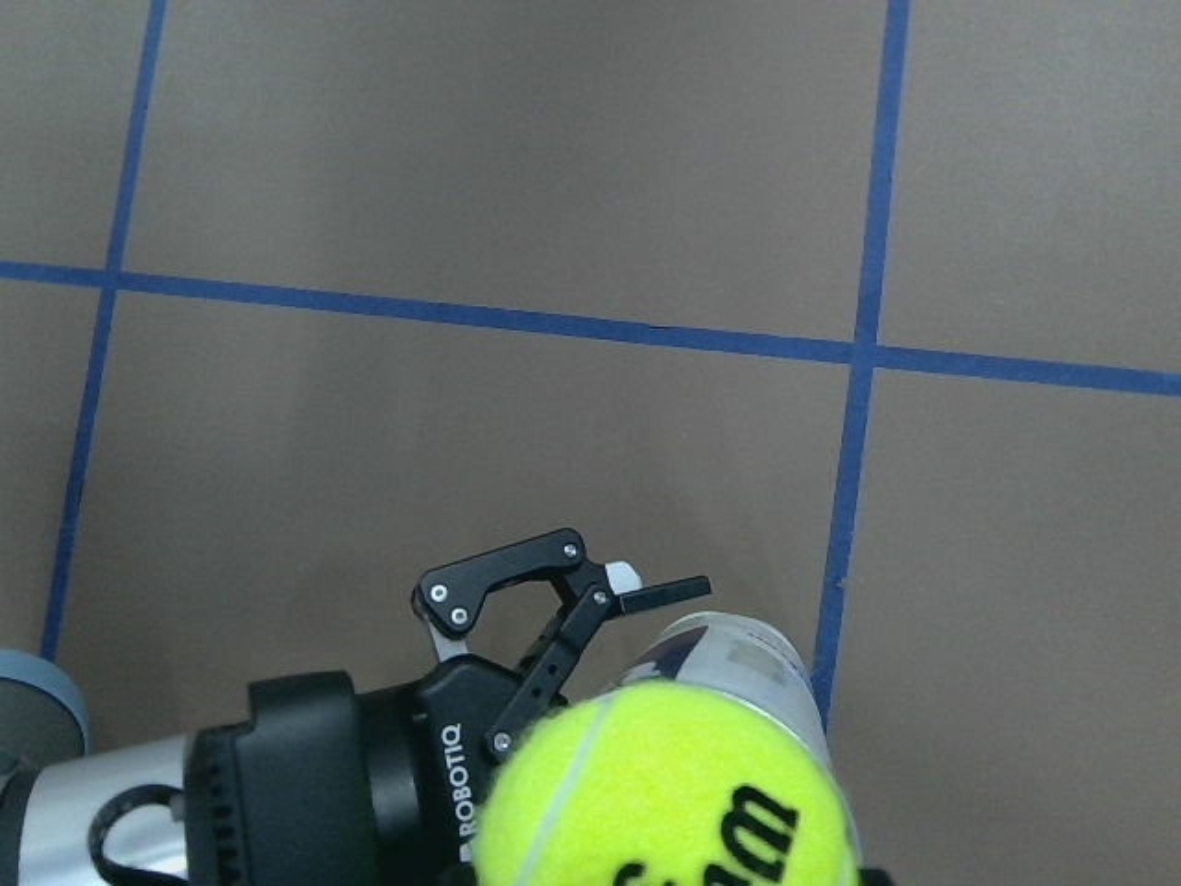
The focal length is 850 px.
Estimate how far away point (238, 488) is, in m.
0.447
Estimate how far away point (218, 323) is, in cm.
45.6
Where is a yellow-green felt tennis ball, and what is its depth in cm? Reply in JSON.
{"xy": [657, 783], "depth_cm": 14.3}
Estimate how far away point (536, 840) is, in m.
0.139
